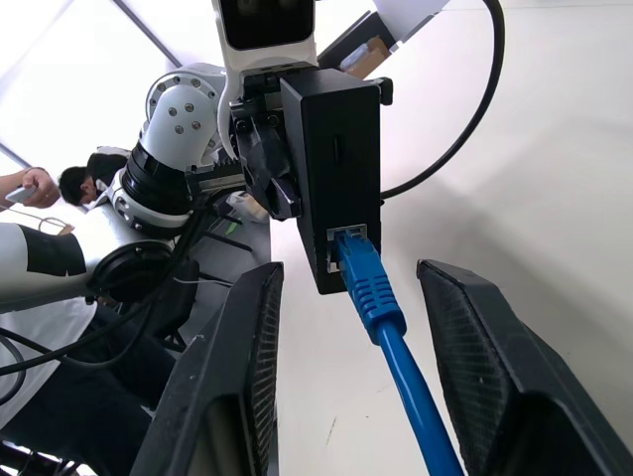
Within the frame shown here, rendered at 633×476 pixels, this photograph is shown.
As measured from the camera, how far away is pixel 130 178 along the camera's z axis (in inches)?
11.39

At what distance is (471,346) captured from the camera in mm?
69

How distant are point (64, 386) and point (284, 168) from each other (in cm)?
96.9

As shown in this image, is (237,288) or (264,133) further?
(264,133)

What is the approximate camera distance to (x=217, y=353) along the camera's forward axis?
62 millimetres

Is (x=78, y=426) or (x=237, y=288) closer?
(x=237, y=288)

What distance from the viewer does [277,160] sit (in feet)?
0.459

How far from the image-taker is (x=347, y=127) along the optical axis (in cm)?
11.1

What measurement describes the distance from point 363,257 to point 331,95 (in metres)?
0.046

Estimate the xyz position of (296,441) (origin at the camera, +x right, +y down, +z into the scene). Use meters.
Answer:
(-0.013, 0.129, 0.245)

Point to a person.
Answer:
(68,183)

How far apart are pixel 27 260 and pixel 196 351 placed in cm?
27.8

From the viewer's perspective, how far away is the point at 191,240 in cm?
32.2

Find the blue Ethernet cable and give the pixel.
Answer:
(381, 309)

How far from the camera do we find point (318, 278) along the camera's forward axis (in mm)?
134

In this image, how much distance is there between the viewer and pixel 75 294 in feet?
0.985

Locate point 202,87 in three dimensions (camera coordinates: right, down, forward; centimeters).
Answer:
(-7.7, -10.1, 26.2)

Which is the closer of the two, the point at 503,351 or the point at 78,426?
the point at 503,351

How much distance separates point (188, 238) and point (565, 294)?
261 millimetres
